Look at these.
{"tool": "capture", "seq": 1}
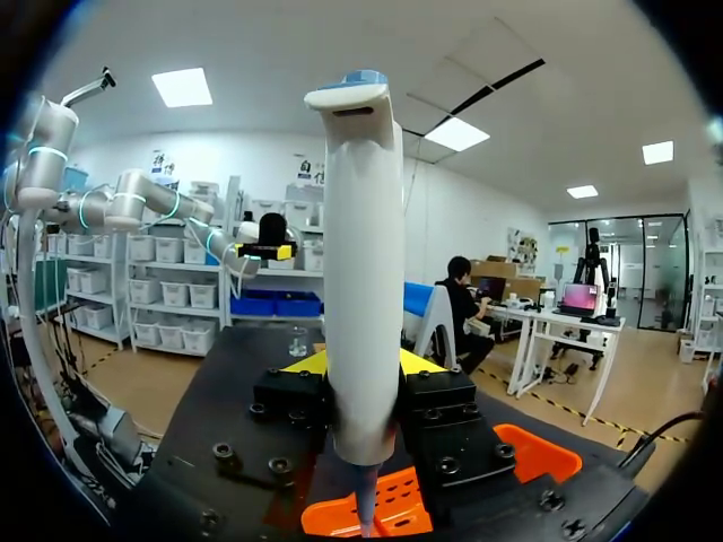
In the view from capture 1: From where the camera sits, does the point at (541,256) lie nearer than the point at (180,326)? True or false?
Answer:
false
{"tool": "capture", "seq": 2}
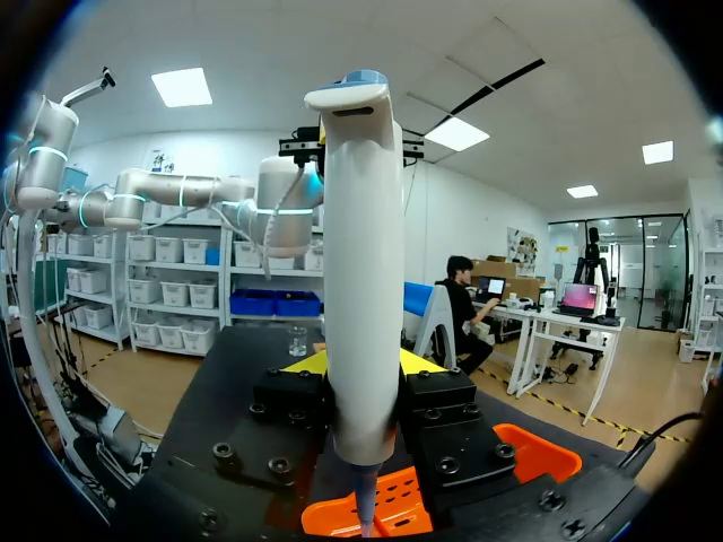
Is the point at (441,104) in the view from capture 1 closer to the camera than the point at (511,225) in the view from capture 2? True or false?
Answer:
true
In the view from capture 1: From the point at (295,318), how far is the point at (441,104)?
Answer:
approximately 2.47 m
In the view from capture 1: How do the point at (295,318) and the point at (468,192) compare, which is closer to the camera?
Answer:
the point at (295,318)
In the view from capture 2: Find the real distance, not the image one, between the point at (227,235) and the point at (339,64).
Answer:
approximately 1.76 m
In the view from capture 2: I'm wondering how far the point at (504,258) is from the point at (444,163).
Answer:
approximately 2.01 m
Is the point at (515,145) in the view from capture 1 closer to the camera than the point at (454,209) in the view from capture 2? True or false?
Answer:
true
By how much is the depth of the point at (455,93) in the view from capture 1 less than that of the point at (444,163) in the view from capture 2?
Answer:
1.63 m
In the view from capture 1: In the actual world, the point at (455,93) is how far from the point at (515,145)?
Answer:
approximately 1.26 m
